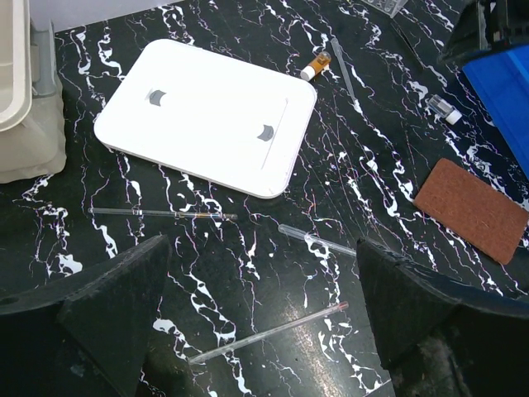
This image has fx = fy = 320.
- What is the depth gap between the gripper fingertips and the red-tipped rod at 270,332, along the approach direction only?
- ~49 millimetres
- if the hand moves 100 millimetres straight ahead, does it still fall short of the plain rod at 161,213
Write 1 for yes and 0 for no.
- 1
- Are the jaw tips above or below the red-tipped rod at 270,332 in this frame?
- above
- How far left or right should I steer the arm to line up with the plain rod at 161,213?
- left by 141 millimetres
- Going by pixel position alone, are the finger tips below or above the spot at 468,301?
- above
